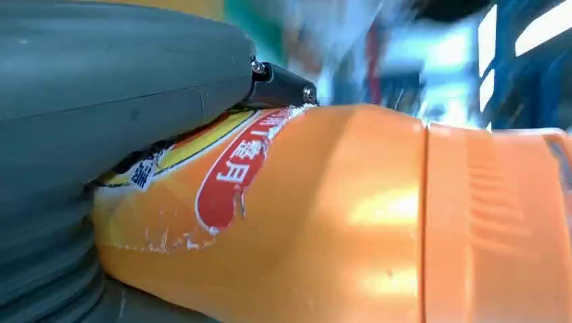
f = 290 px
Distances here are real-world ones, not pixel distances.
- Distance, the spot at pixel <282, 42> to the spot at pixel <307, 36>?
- Roughly 93 mm in a straight line.
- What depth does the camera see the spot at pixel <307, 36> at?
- Close to 807 mm.
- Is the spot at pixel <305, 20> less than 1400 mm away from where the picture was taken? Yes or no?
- Yes
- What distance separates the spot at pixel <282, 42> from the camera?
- Roughly 759 mm.
